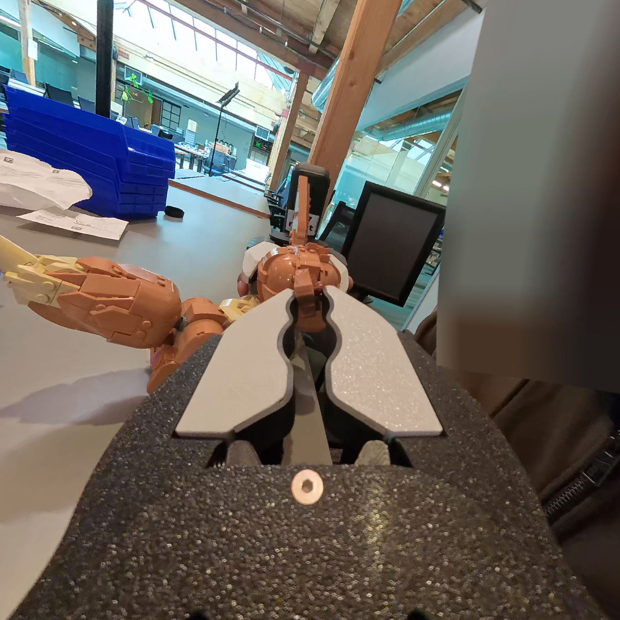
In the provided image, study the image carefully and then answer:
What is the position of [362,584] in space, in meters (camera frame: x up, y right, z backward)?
(-0.041, 0.008, -0.039)

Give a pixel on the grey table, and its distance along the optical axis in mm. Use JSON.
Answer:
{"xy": [67, 386], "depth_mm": 186}

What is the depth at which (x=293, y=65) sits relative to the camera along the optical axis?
4.777 m

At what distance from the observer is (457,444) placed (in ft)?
0.198

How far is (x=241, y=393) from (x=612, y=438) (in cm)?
26.0

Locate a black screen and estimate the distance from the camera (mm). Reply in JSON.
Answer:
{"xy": [392, 244], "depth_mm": 775}

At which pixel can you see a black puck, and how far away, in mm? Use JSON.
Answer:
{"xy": [173, 212], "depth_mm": 922}

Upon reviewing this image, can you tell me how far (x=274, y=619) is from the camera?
0.119 ft

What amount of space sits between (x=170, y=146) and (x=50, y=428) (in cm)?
89.4

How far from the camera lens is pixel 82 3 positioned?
13.603 ft

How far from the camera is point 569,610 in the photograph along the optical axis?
1.54 inches

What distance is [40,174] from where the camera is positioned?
470 mm

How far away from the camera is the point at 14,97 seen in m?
0.598

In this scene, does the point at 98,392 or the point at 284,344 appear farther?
the point at 98,392

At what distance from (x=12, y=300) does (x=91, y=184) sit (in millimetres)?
593

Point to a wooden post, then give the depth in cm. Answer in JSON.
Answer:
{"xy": [345, 110], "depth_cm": 138.0}

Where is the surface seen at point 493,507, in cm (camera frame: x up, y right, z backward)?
(-3.8, 3.5, -5.0)

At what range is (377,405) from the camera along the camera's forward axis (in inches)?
2.73

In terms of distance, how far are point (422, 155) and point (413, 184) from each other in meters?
0.622

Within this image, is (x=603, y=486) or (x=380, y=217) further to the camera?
(x=380, y=217)

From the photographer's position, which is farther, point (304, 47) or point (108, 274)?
point (304, 47)
